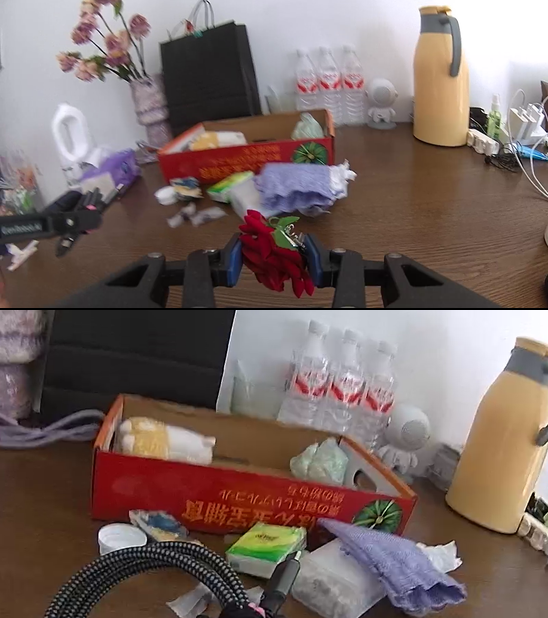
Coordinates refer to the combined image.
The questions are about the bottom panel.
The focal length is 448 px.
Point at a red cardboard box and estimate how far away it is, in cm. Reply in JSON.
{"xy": [244, 499], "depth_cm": 41.7}
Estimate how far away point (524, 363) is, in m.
0.569
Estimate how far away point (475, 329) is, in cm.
71.4
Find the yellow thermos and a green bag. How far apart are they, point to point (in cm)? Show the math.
Yellow thermos: at (507, 439), depth: about 59.4 cm
Green bag: at (322, 460), depth: about 58.1 cm
Gap in the image plane: about 30.6 cm
Depth gap = 59.4 - 58.1 = 1.3 cm
Total distance = sqrt(gap in the image plane^2 + depth gap^2) = sqrt(30.6^2 + 1.3^2) = 30.6 cm
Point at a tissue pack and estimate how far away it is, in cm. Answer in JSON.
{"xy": [265, 542], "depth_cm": 38.6}
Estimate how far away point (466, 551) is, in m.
0.539
